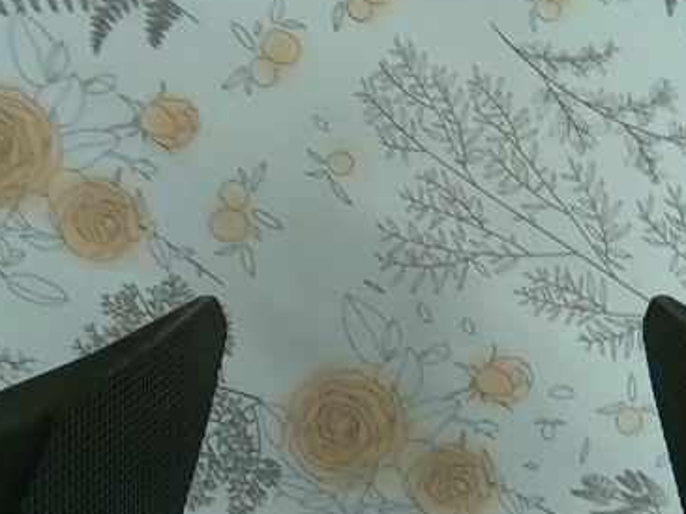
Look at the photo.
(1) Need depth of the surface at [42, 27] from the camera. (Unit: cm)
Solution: 25.0 cm
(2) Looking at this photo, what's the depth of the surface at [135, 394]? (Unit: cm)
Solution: 11.2 cm
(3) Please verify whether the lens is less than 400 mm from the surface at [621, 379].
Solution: yes
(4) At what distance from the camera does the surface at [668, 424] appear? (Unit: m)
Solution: 0.129 m
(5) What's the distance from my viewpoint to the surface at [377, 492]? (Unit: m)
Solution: 0.253 m
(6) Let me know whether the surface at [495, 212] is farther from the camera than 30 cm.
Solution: no
